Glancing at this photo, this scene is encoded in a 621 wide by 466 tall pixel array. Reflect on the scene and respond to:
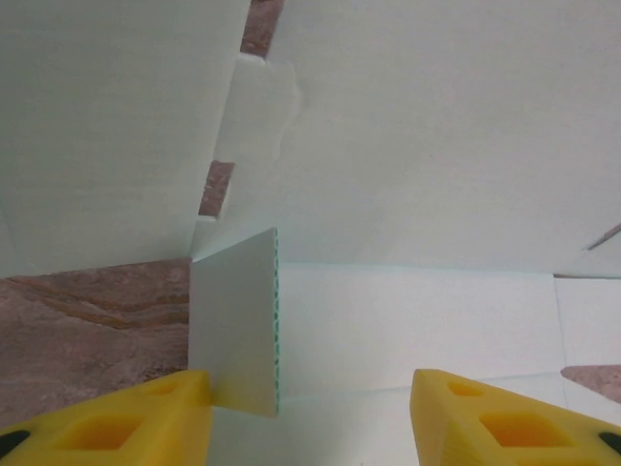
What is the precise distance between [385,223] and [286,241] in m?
0.028

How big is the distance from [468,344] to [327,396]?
62 mm

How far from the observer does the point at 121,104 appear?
6.5cm

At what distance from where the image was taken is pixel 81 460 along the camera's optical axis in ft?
0.187

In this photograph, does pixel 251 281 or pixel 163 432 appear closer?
pixel 163 432

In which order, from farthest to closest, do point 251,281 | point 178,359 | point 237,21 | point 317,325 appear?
point 178,359 > point 317,325 > point 251,281 > point 237,21

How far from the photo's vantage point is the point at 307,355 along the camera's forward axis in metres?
0.125

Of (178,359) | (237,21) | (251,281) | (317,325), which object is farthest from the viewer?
(178,359)

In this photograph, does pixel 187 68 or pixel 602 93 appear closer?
pixel 187 68

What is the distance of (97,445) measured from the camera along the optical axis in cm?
7.1

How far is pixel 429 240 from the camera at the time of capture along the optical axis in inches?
5.02

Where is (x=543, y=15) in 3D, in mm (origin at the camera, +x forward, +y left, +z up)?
(70, -40, 37)

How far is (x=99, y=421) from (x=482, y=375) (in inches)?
5.27

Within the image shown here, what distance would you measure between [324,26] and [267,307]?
0.049m

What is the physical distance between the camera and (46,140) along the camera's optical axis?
66mm

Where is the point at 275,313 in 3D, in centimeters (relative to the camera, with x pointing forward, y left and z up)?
(7.6, 0.6, -1.5)

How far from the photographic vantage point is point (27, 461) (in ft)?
0.184

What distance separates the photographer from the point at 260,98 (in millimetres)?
71

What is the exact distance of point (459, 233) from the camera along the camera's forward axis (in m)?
0.128

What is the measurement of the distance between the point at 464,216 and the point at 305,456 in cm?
8.4

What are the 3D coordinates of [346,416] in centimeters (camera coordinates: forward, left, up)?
(12.6, -1.1, -5.6)

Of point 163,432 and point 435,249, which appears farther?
point 435,249

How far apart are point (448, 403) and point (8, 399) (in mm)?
145
